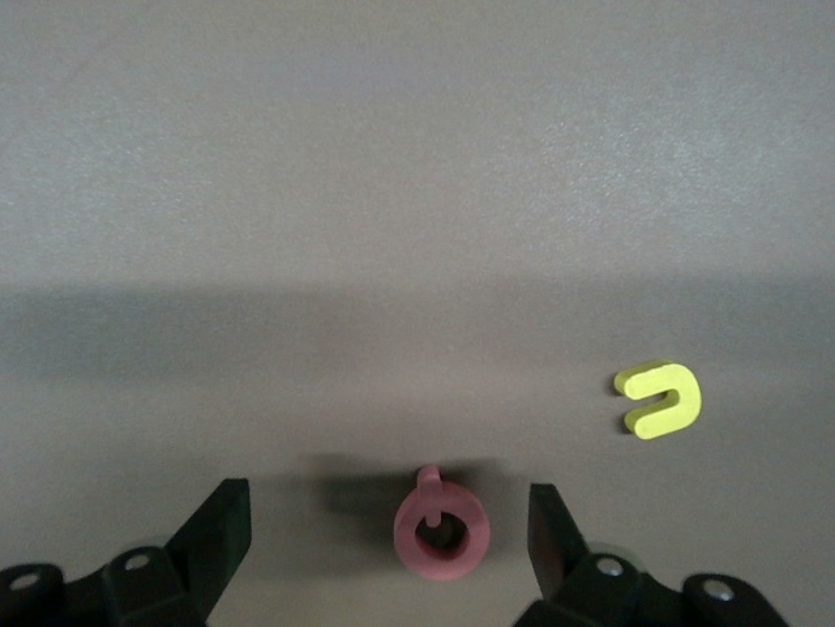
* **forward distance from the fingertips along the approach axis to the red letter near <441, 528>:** 0.008 m
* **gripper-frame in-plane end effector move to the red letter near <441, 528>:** right: 0.017 m, then down: 0.010 m
